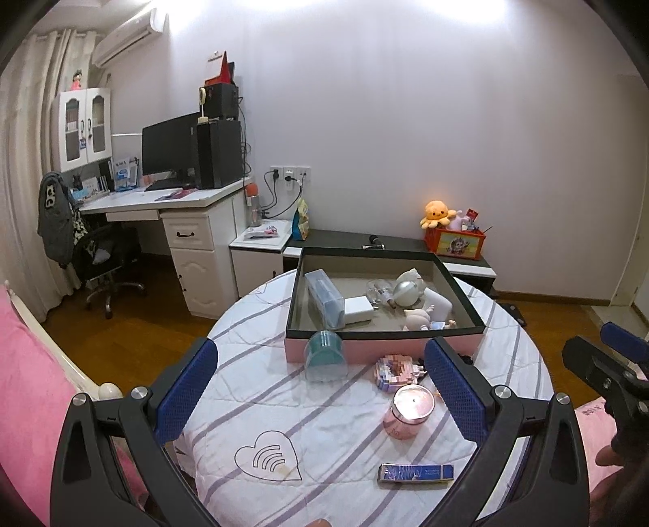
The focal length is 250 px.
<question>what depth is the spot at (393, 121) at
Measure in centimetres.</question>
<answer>117.5 cm</answer>
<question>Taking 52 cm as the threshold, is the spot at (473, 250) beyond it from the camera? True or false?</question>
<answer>true</answer>
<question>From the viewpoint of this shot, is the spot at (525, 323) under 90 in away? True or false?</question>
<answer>true</answer>
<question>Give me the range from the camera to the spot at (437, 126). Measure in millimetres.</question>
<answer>1139 mm</answer>
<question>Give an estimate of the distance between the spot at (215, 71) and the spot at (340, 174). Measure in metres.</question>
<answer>0.937 m</answer>
